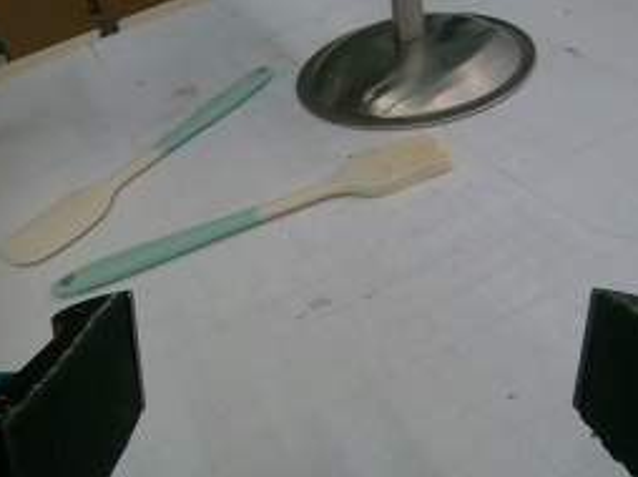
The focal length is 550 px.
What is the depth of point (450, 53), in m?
0.334
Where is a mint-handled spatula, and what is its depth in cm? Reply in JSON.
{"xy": [66, 219], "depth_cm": 30.8}
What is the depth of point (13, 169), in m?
0.366
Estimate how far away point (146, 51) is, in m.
0.460
